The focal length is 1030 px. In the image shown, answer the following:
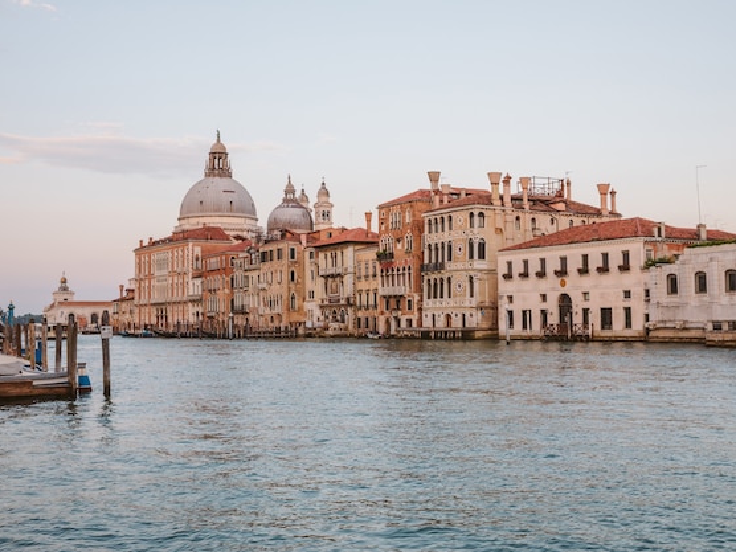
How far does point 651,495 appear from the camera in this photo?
12.8 m

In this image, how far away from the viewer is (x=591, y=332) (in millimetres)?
59140

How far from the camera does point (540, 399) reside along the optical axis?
79.1 ft

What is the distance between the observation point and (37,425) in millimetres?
20649

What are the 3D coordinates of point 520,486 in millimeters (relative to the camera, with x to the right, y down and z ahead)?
(2007, 2763, 13552)

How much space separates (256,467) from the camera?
50.1 feet

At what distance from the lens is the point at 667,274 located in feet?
178

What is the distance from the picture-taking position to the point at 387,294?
7719 centimetres

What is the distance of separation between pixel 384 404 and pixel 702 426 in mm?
7635

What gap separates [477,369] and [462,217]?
112ft

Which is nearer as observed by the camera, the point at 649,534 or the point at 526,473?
the point at 649,534

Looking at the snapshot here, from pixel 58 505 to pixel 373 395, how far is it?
13.9m

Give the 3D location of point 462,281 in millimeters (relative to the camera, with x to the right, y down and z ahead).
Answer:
(6262, 351, 68304)

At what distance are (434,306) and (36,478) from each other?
57137 mm

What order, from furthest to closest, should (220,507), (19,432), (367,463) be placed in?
1. (19,432)
2. (367,463)
3. (220,507)

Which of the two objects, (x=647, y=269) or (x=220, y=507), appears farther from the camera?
(x=647, y=269)

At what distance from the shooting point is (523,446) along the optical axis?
1672cm

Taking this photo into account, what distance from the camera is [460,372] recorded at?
3378 centimetres

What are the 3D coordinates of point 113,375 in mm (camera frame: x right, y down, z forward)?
(-9315, 3630, 37762)

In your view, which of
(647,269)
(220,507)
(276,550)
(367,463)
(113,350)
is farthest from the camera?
(113,350)

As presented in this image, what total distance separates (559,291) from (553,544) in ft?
170

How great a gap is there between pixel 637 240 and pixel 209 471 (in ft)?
149
